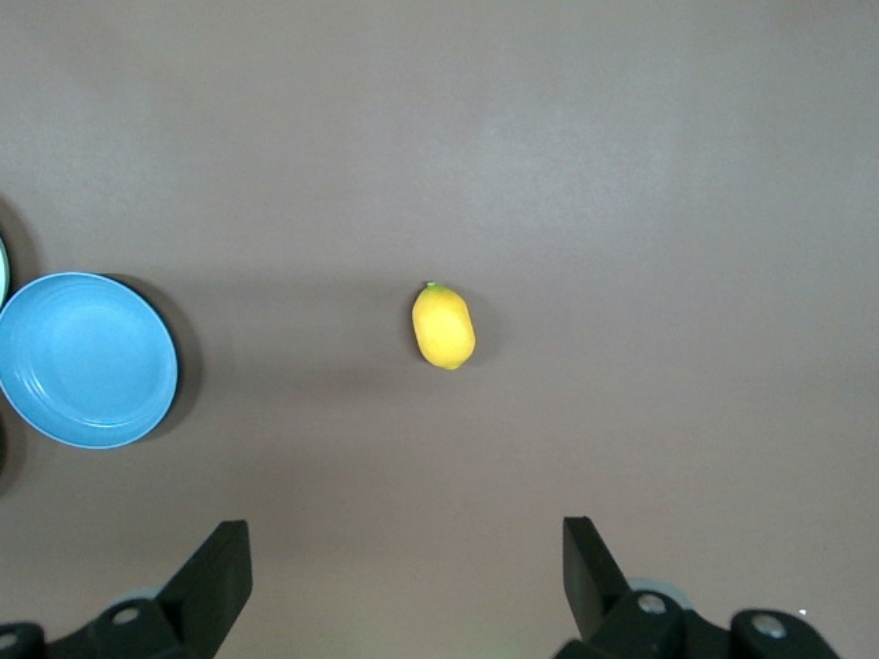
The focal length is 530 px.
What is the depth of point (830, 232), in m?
0.565
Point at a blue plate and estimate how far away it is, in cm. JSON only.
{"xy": [87, 361], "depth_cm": 58.7}
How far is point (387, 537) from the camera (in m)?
0.639
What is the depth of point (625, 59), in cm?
53.3
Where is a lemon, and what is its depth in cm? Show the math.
Location: (444, 327)
Opposite edges: (431, 281), (454, 370)
Span in the image = √((454 - 431)² + (370 - 281)²) = 92 px
Actual span ≈ 9.6 cm
Distance from the camera = focal length × actual span / span in the image = 530 × 9.6 / 92 = 55.3 cm
